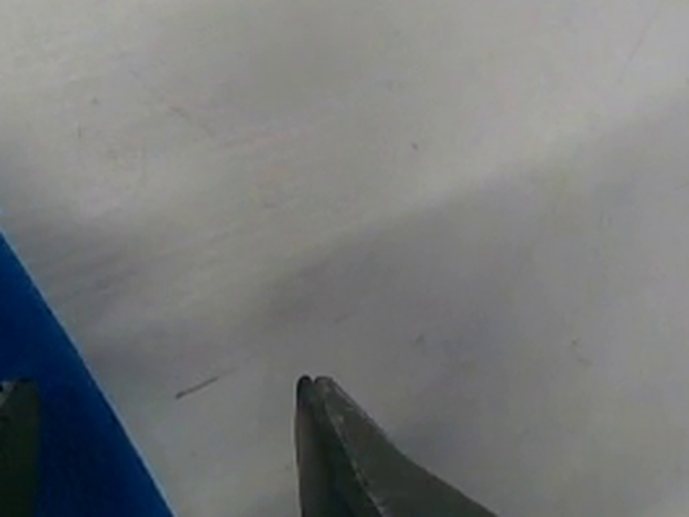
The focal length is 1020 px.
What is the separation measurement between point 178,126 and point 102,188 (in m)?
0.018

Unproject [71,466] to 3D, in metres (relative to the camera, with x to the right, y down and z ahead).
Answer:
(-0.047, 0.036, 0.172)

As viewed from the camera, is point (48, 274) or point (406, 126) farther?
point (406, 126)

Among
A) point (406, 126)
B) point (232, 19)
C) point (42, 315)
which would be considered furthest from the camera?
point (406, 126)

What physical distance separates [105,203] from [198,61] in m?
0.032

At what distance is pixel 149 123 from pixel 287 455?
0.251 feet

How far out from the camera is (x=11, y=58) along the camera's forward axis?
167 mm

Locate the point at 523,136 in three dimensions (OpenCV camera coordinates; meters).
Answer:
(0.039, -0.027, 0.228)

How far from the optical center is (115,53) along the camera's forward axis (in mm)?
177

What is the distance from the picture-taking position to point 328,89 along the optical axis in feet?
0.657

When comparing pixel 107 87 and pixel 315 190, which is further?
pixel 315 190

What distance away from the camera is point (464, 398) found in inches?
9.27

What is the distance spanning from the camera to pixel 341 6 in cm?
19.8

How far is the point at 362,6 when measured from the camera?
200 mm

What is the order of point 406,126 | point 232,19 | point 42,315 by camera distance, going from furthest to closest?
point 406,126, point 232,19, point 42,315

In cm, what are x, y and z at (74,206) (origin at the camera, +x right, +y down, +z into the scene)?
(-4.9, -0.9, 17.8)

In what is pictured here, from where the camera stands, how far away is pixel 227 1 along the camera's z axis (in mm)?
185

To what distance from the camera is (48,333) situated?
166mm

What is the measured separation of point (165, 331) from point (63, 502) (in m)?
0.038

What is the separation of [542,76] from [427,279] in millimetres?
51

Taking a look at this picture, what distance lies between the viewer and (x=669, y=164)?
253 millimetres

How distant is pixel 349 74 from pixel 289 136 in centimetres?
1.8
